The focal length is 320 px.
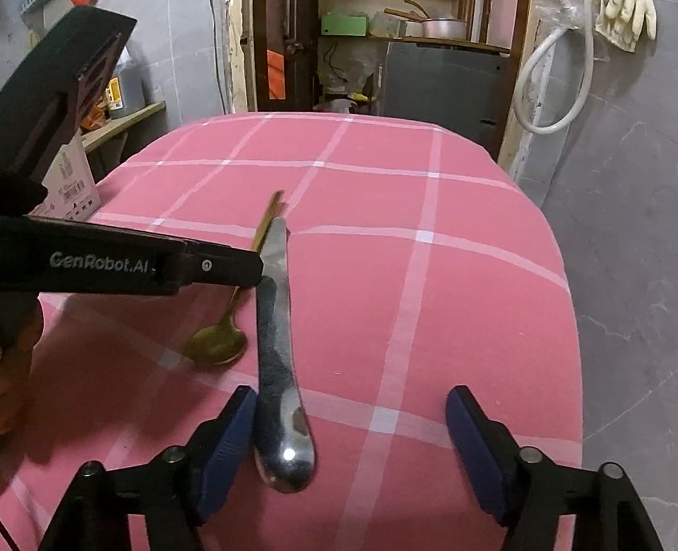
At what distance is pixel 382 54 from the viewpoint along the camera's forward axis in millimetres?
964

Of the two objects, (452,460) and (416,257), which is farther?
(416,257)

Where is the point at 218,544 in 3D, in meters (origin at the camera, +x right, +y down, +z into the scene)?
(-0.043, 0.090, 0.073)

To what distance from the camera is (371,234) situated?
184 millimetres

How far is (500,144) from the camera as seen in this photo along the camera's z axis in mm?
738

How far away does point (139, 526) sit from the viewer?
2.86 inches

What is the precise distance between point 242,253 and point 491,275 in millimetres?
129

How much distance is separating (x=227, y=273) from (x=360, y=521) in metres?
0.117

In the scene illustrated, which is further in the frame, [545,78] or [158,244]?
[545,78]

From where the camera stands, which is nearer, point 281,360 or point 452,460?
point 452,460

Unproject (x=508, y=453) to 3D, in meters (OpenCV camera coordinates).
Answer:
(0.046, 0.048, 0.067)

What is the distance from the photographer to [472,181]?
9.68 inches

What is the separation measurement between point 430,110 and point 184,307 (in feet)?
3.576

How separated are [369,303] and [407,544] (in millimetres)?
103

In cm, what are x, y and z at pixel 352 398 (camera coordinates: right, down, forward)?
(0.5, 4.7, 11.5)

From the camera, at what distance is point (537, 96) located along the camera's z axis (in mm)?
556

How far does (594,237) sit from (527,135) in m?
0.309

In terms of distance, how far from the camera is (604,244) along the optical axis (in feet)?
1.521

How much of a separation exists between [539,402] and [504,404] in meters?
0.018

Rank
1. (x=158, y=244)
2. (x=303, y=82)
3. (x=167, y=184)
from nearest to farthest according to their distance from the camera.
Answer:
(x=158, y=244) < (x=167, y=184) < (x=303, y=82)

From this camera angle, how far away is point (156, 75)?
0.630 metres

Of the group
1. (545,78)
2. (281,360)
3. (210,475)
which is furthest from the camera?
(545,78)

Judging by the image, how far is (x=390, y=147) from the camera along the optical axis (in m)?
0.293
